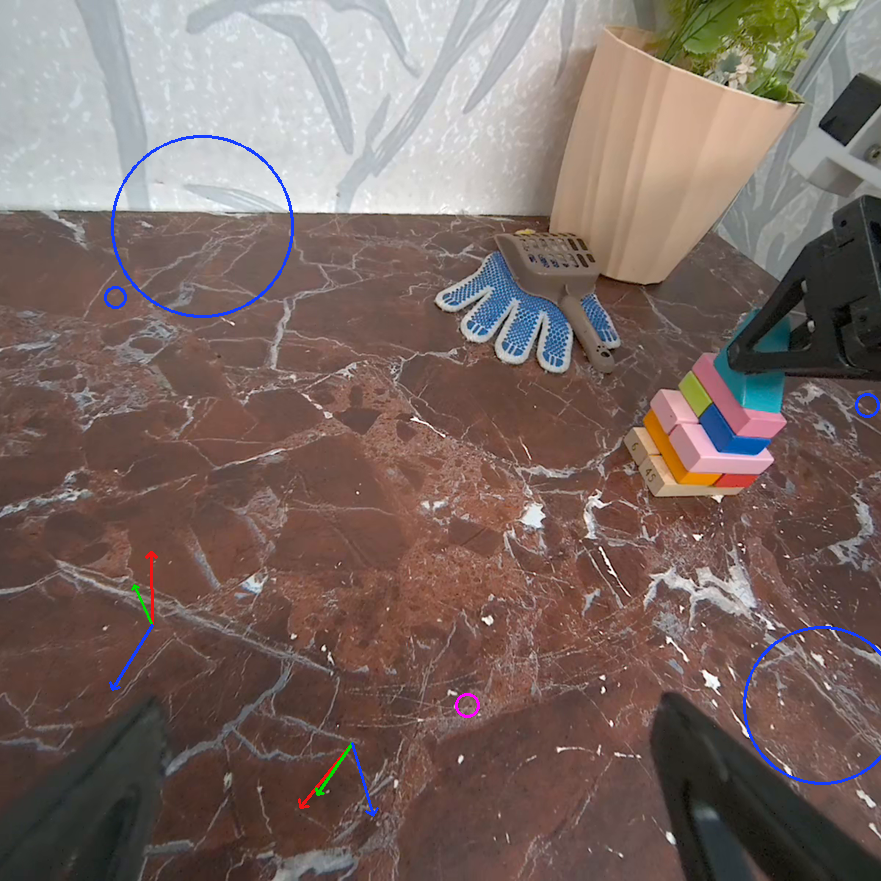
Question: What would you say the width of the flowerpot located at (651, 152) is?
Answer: approx. 17.3 cm

